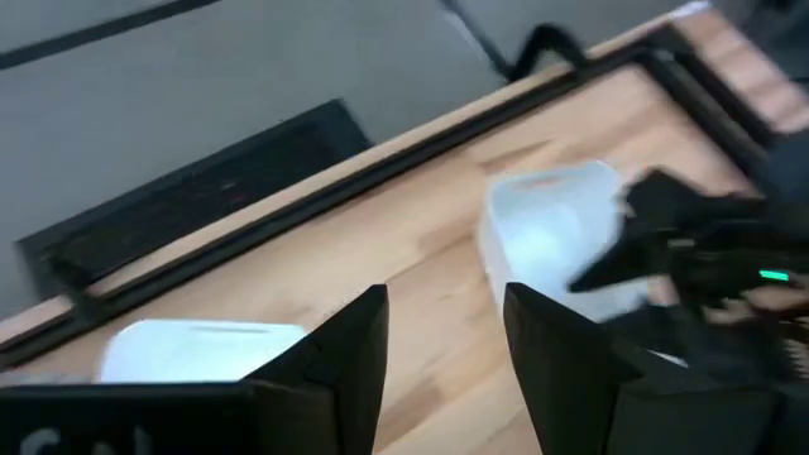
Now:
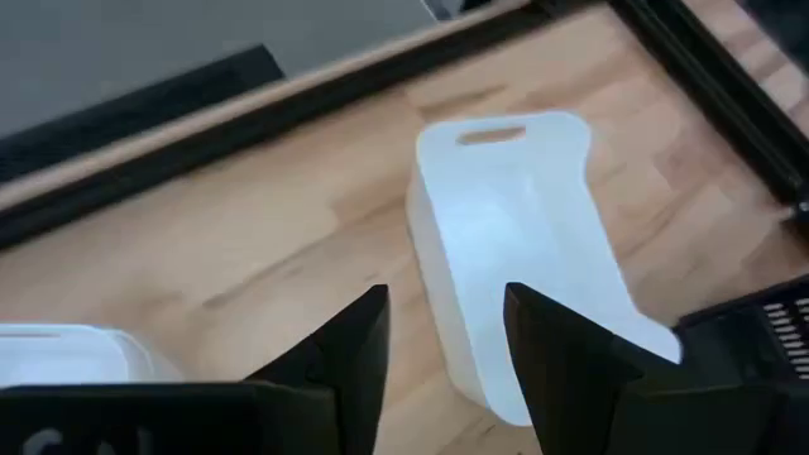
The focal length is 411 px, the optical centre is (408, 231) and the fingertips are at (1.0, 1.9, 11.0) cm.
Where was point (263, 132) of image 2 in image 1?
[364, 188]
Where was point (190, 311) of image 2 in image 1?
[316, 318]
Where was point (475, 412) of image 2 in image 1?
[522, 405]
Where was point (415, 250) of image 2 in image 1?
[481, 275]
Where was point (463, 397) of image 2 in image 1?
[516, 391]
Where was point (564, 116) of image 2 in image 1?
[597, 164]
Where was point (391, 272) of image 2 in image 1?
[462, 291]
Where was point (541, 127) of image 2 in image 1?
[578, 174]
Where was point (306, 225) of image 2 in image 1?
[397, 257]
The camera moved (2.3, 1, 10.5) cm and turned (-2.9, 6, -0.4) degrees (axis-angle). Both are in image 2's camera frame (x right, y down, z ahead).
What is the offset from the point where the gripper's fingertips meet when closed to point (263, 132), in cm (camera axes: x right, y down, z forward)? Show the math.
Match in image 1: (364, 188)
Lens distortion: small
Without the rotation = (364, 188) rotated by (2.9, -6, 0.4) degrees = (320, 165)
Disparity in x = 320 - 263 = 57 px
Pixels from centre = 320 - 408 = -88 px
Depth = (focal length · move right - pixels from centre · move ahead) / disparity = (411 · 2.3 - (-88) · 10.5) / 57 = (945.3 - (-924)) / 57 = 1869.3 / 57 = 32.8 cm
Right of the camera = (x - centre x) · depth / focal length = (263 - 408) · 32.8 / 411 = -11.6 cm
Down from the camera = (y - centre y) · depth / focal length = (132 - 231) · 32.8 / 411 = -7.9 cm
Offset = (right, down, depth) - fingertips = (-11.6, -7.9, 32.8) - (1.0, 1.9, 11.0) = (-12.6, -9.8, 21.8) cm
Between the fingers? no
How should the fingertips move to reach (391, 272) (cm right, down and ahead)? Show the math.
Match in image 1: (462, 291)
Lens distortion: small
Without the rotation = (462, 291) rotated by (2.9, -6, 0.4) degrees = (418, 270)
Disparity in x = 418 - 391 = 27 px
Pixels from centre = 418 - 408 = 10 px
Depth = (focal length · move right - pixels from centre · move ahead) / disparity = (411 · 2.3 - 10 · 10.5) / 27 = (945.3 - 105) / 27 = 840.3 / 27 = 31.1 cm
Right of the camera = (x - centre x) · depth / focal length = (391 - 408) · 31.1 / 411 = -1.3 cm
Down from the camera = (y - centre y) · depth / focal length = (272 - 231) · 31.1 / 411 = 3.1 cm
Offset = (right, down, depth) - fingertips = (-1.3, 3.1, 31.1) - (1.0, 1.9, 11.0) = (-2.3, 1.2, 20.1) cm
Between the fingers? no
